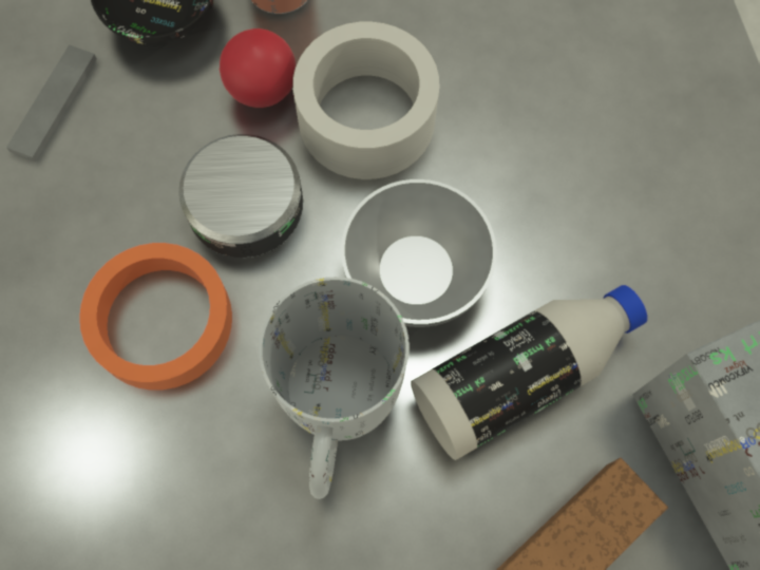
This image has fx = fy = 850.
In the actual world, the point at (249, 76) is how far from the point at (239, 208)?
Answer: 9.8 cm
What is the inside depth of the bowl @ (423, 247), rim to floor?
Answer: 3.9 cm
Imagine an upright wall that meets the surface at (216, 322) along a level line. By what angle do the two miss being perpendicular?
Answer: 0°
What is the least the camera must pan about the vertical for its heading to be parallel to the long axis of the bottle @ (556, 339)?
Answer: 59°
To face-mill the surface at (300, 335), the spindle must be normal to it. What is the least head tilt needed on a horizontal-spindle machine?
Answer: 5°
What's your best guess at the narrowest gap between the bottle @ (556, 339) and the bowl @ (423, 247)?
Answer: 2.1 cm
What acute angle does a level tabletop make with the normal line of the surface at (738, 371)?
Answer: 90°
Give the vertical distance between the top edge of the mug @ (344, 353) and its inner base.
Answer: 9.8 cm
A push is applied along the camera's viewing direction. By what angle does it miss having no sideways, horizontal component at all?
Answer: 20°
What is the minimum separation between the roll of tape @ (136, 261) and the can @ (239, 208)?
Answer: 1.2 cm
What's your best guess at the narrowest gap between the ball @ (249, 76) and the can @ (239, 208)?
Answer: 2.8 cm
